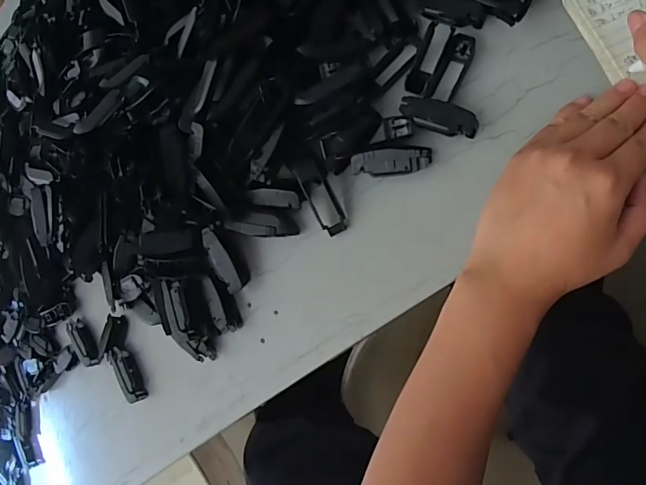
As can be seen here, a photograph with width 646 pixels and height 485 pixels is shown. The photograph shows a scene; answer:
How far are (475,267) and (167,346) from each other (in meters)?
0.259

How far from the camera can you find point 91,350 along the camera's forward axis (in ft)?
1.359

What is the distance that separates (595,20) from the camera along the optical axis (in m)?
0.248

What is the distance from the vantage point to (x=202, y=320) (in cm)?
34.3

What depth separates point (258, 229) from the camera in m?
0.326

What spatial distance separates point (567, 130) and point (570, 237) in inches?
2.44

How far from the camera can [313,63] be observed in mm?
299

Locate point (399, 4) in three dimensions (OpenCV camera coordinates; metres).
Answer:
(0.040, -0.164, 0.305)

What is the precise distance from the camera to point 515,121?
27.5 cm

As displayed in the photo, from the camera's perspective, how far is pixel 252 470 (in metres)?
0.460

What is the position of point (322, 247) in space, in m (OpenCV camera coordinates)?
(-0.001, 0.003, 0.323)

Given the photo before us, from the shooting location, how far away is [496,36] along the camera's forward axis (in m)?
0.284

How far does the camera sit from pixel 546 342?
0.297 metres

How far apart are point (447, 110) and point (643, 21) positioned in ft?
0.420

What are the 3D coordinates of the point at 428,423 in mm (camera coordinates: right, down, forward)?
(49, 89, 224)

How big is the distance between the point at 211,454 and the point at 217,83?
20.99 inches
